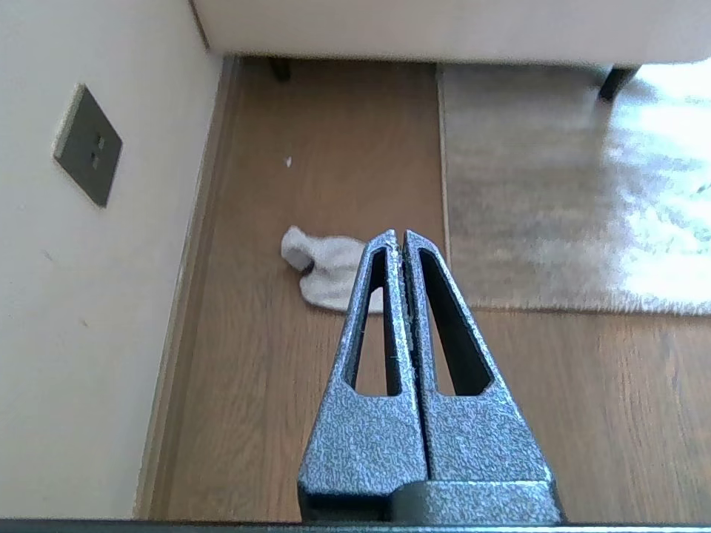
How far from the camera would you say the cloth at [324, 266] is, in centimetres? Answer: about 72.7 centimetres
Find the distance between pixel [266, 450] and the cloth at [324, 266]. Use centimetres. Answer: about 27.5 centimetres
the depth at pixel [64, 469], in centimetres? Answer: about 43.8 centimetres
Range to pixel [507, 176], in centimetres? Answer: about 87.0 centimetres
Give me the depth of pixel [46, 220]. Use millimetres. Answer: about 399 millimetres
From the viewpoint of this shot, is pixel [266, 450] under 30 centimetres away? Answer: nope
